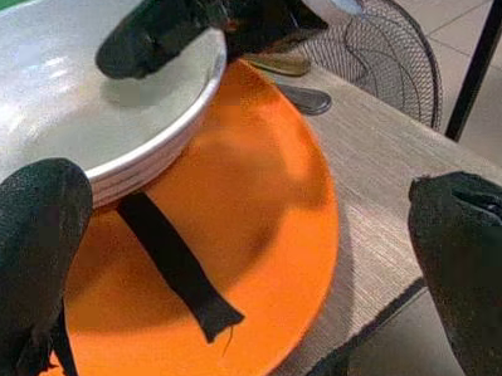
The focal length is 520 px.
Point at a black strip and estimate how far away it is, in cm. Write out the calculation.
Position in the image: (174, 265)
Endpoints: (161, 275), (192, 253)
Size in pixels = √((192 − 161)² + (275 − 253)²) = 38 px
Actual size ≈ 1.8 cm
Distance from the camera = focal length × actual size ÷ size in pixels = 520 × 1.8 ÷ 38 = 24.6 cm
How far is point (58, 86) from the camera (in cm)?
30.5
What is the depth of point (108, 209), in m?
0.263
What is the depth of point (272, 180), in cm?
26.5
